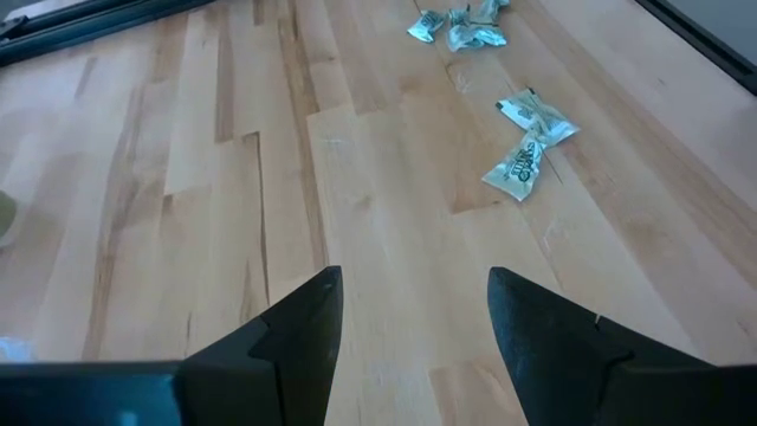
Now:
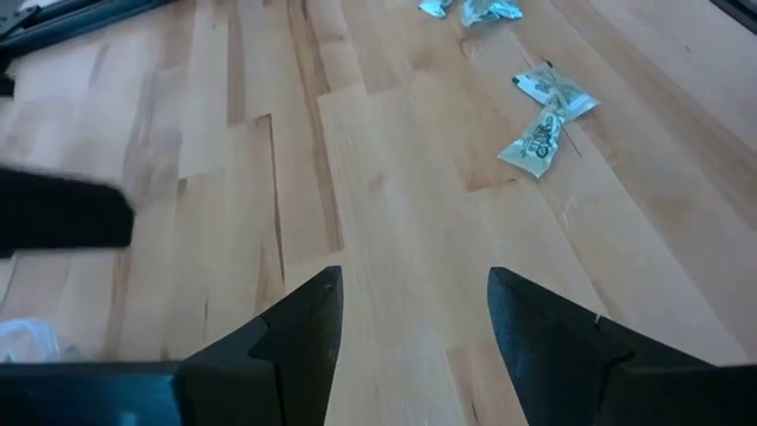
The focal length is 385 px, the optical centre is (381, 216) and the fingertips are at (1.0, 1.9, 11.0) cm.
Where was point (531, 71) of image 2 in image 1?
[514, 97]
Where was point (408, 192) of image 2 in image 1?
[394, 213]
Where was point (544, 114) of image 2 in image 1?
[526, 139]
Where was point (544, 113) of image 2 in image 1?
[526, 138]
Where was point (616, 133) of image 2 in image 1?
[595, 159]
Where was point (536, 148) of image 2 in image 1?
[518, 172]
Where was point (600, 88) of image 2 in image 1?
[579, 115]
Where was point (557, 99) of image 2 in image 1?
[539, 126]
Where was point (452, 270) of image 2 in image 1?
[436, 291]
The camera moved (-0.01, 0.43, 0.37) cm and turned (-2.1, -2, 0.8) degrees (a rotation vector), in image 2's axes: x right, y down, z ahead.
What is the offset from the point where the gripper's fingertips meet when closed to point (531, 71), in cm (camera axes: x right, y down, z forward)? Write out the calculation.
Match in image 1: (514, 97)
Lens distortion: small
Corrected for the turn = (514, 97) rotated by (2.1, 2, -0.8) degrees = (529, 78)
Disparity in y = 78 - 71 = 7 px, too small to triangulate
Estimated depth ≈ 28.8 cm
Right of the camera = (x - centre x) * depth / focal length = (531 - 381) * 28.8 / 385 = 11.2 cm
Down from the camera = (y - centre y) * depth / focal length = (71 - 216) * 28.8 / 385 = -10.8 cm
From the fingertips = (right, down, depth) - fingertips = (11.2, -10.8, 28.8) - (1.0, 1.9, 11.0) = (10.2, -12.7, 17.8) cm
Between the fingers? no
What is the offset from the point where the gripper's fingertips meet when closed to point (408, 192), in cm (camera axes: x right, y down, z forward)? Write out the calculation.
Match in image 1: (394, 213)
Lens distortion: small
Corrected for the turn = (394, 213) rotated by (2.1, 2, -0.8) degrees = (407, 199)
Disparity in y = 199 - 192 = 7 px, too small to triangulate
Estimated depth ≈ 26.4 cm
Right of the camera = (x - centre x) * depth / focal length = (408 - 381) * 26.4 / 385 = 1.9 cm
Down from the camera = (y - centre y) * depth / focal length = (192 - 216) * 26.4 / 385 = -1.6 cm
From the fingertips = (right, down, depth) - fingertips = (1.9, -1.6, 26.4) - (1.0, 1.9, 11.0) = (0.9, -3.5, 15.4) cm
Between the fingers? no
